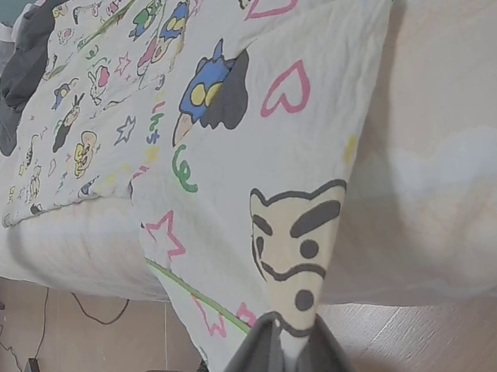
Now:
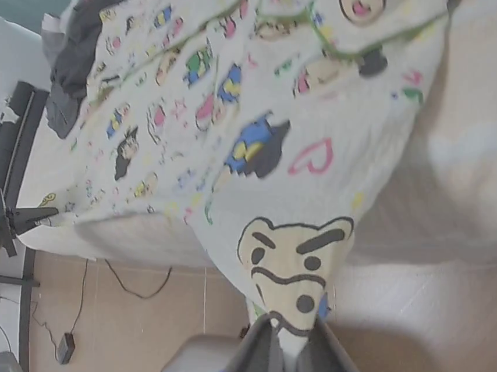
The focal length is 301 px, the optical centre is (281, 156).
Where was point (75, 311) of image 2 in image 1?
[39, 335]
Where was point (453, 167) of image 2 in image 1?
[427, 194]
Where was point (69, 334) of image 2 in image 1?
[33, 359]
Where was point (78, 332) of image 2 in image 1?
[42, 358]
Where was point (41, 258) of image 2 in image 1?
[5, 279]
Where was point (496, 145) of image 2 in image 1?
[491, 158]
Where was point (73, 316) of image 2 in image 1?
[37, 341]
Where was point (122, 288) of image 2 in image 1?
[83, 312]
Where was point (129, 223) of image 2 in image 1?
[56, 252]
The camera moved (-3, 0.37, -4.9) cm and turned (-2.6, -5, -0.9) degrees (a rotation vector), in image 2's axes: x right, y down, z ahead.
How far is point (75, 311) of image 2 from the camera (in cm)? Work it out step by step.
In image 1: (39, 335)
Lens distortion: too large to triangulate
Estimated depth ≈ 129.5 cm
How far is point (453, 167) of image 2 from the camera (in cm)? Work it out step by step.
In image 1: (427, 194)
Lens distortion: too large to triangulate
Estimated depth ≈ 14.2 cm
